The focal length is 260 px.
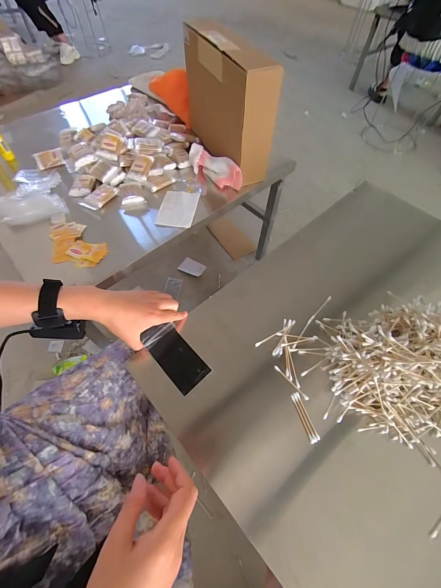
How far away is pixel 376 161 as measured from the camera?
5.392 ft

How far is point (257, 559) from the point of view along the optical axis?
2.200ft

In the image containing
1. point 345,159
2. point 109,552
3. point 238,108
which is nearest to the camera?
point 109,552

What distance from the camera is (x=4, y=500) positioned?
275 mm

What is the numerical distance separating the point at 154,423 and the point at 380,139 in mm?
2237

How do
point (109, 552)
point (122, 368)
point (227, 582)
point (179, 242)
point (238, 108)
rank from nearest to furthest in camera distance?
point (109, 552) < point (122, 368) < point (238, 108) < point (227, 582) < point (179, 242)

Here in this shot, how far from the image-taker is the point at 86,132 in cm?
76.7

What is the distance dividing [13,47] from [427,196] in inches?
120.22

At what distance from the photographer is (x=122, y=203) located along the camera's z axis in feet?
2.19

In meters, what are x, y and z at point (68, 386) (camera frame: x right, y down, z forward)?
(-0.245, 0.149, 0.413)

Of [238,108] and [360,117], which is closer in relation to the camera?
[238,108]

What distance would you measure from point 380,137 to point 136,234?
202.8 centimetres

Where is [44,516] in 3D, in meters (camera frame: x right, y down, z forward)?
(-0.224, 0.283, 0.326)

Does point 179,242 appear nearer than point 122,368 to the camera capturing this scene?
No

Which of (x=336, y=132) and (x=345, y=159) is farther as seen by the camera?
(x=336, y=132)

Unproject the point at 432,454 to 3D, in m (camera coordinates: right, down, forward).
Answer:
(0.319, 0.241, 0.384)

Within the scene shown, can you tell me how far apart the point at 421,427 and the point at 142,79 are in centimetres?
135.1

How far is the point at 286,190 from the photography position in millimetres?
1402

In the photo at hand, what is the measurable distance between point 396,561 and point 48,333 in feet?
1.83

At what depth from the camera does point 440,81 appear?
5.971 feet

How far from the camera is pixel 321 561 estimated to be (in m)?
0.34

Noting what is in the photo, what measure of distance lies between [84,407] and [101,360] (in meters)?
0.08

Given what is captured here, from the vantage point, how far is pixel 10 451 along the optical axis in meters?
0.33
